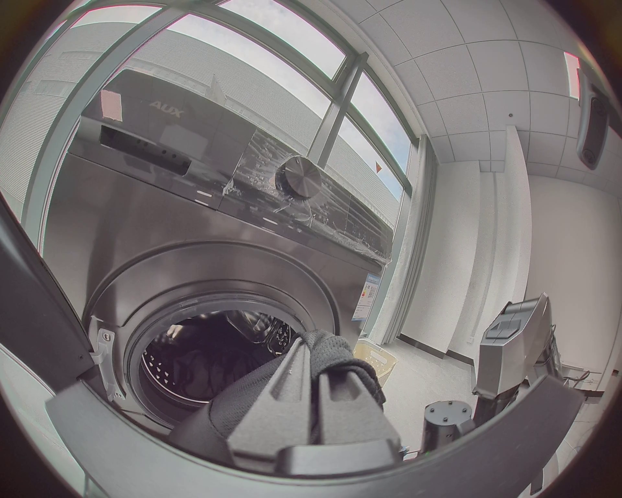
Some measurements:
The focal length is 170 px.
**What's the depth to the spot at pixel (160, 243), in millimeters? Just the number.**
140

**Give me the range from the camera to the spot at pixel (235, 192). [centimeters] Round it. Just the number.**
17

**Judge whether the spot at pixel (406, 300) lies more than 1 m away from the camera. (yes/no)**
yes

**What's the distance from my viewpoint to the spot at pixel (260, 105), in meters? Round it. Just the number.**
0.84

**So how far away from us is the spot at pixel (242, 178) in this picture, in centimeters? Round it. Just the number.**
17

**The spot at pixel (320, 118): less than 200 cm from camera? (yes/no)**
yes

